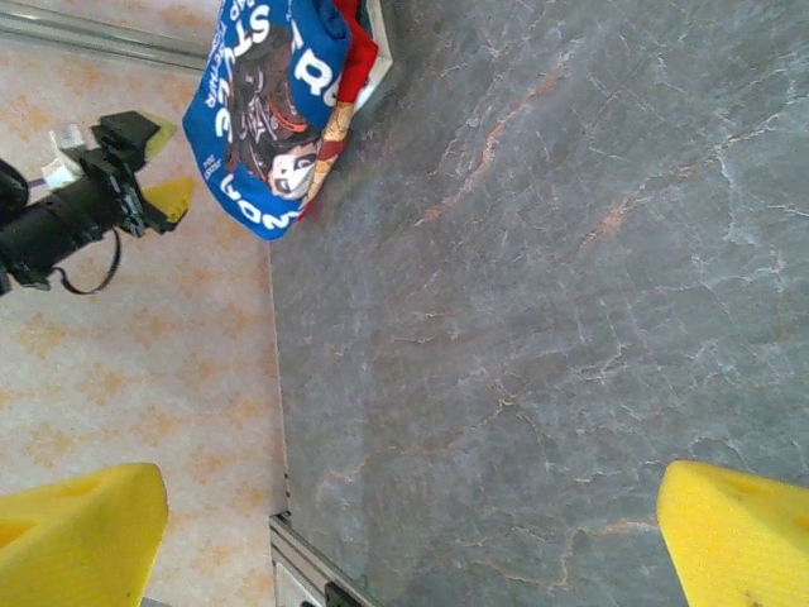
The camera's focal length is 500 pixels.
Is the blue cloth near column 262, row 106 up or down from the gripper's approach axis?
Up
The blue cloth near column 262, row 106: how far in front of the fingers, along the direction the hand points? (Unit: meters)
Around 0.395 meters
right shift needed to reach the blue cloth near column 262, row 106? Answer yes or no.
No
